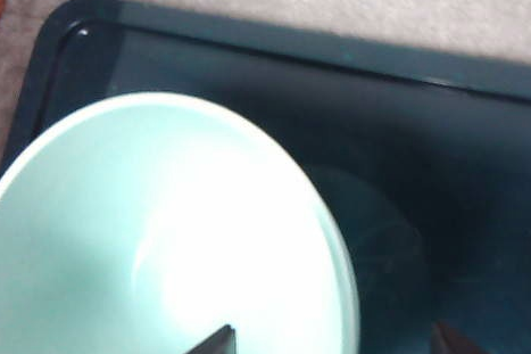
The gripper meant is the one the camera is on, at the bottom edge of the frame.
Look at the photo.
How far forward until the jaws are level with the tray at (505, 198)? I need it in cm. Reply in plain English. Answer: The axial distance from the jaws to the tray at (505, 198) is 4.6 centimeters.
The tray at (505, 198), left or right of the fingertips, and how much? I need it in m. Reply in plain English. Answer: The side-to-side move that centers the gripper on the tray at (505, 198) is 0.053 meters to the right.
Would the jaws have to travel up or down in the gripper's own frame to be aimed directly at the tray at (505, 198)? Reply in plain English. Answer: In gripper coordinates, the vertical direction toward the tray at (505, 198) is up.
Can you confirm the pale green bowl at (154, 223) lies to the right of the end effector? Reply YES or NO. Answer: NO
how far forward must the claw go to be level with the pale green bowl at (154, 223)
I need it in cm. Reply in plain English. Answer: Moving straight along its axis, the tool tip reaches the level of the pale green bowl at (154, 223) after 6.9 centimeters.
